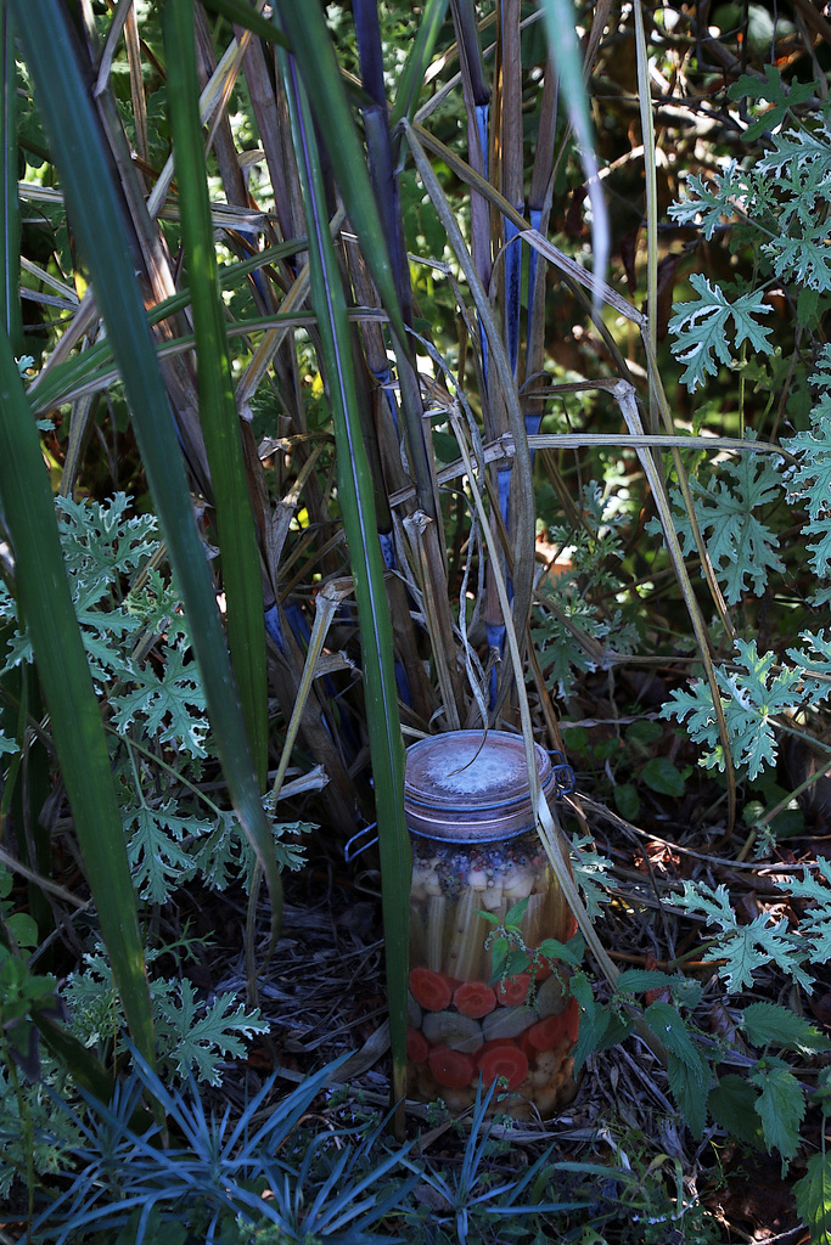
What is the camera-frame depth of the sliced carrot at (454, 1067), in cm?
85.5
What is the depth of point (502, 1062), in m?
0.847
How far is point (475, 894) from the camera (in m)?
0.843
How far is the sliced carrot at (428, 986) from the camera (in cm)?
85.4
